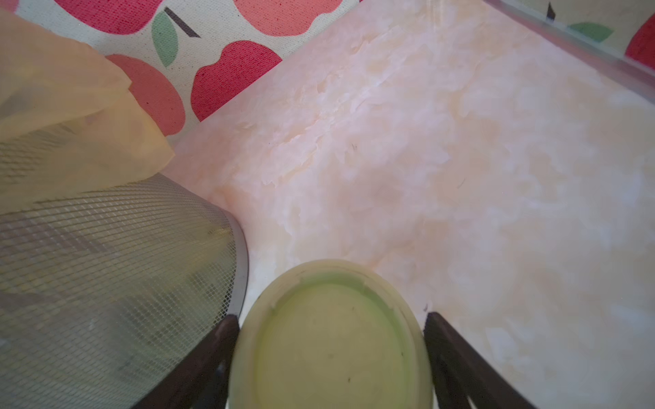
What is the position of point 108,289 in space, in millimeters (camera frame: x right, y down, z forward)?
(-137, 53, 142)

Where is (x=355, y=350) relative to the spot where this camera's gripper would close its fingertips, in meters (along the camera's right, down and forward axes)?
(0.009, 0.001, -0.012)

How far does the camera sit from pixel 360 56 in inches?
11.50

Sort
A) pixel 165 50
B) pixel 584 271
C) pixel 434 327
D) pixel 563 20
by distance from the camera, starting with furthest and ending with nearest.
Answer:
pixel 165 50 > pixel 563 20 > pixel 584 271 > pixel 434 327

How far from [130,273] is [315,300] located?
143 mm

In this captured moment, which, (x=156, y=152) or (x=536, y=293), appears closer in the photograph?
(x=536, y=293)

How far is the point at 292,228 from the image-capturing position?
9.23 inches

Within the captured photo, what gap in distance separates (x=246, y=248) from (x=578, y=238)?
267mm

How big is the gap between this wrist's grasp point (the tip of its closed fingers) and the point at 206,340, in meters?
0.046

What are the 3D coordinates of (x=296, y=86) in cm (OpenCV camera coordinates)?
(-4.6, -14.6, 32.4)

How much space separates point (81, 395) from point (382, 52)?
0.373 meters

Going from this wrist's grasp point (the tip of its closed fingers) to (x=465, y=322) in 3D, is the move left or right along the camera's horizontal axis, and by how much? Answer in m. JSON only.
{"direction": "right", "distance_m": 0.089}

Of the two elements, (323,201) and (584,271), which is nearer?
(584,271)

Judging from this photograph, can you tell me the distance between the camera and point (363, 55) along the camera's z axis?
291 mm

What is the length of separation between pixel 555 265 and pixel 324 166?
0.636 ft

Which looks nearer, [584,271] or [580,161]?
[584,271]

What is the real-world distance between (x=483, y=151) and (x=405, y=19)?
0.200 meters

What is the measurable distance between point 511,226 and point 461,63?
0.158 m

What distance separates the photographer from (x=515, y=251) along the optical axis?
0.154 metres

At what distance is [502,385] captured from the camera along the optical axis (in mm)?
61

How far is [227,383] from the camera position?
84 millimetres

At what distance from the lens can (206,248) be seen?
210 millimetres

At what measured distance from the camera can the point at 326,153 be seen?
0.254m

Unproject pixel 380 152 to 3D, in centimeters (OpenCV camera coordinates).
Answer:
(5.1, -4.2, 22.6)

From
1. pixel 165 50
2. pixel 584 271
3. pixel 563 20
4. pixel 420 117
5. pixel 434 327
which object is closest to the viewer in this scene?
pixel 434 327

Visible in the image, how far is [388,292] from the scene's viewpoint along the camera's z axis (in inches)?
3.54

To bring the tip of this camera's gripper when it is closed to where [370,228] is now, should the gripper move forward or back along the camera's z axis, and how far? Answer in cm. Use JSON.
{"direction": "forward", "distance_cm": 10.5}
